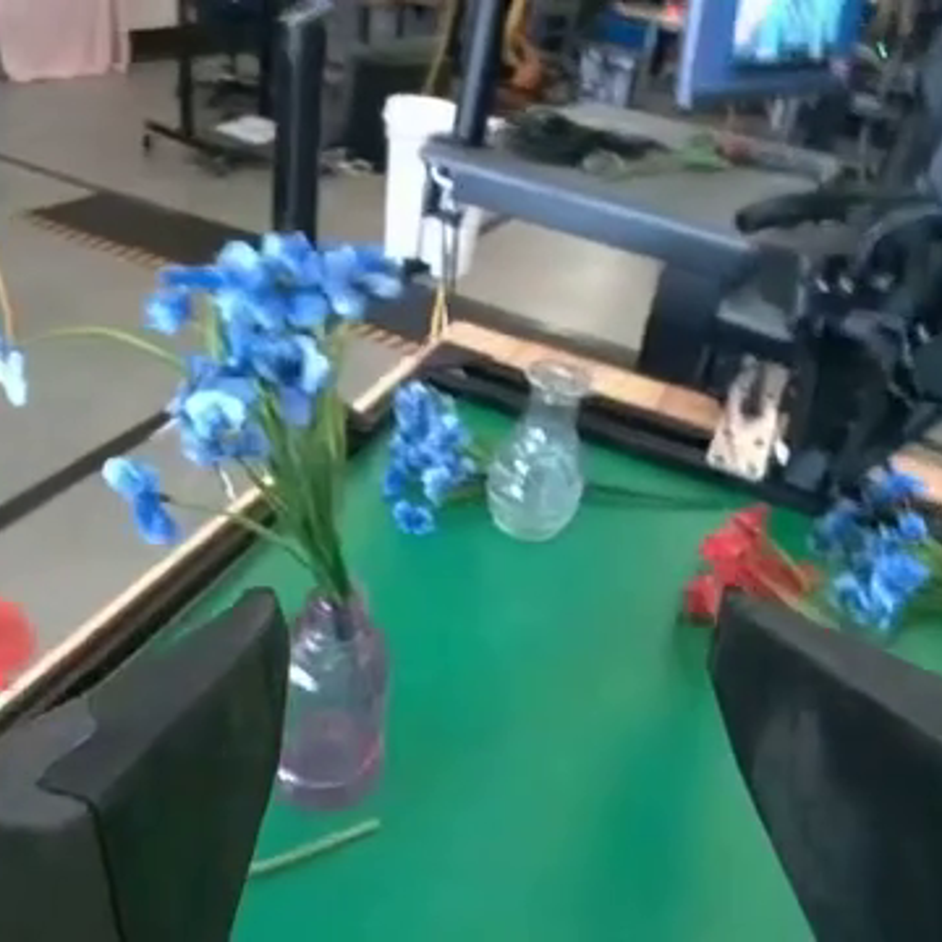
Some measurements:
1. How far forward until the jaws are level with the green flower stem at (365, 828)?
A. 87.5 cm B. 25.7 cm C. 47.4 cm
B
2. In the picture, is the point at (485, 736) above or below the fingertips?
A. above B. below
B
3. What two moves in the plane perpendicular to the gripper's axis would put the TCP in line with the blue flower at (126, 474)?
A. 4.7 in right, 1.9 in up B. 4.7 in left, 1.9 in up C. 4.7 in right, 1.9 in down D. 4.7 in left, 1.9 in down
D
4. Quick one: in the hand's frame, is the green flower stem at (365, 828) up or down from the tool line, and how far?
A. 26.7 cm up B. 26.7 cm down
B
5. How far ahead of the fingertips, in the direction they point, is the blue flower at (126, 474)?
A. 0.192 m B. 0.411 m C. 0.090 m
A
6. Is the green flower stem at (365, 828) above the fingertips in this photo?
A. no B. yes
A
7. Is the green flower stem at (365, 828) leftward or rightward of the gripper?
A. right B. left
B
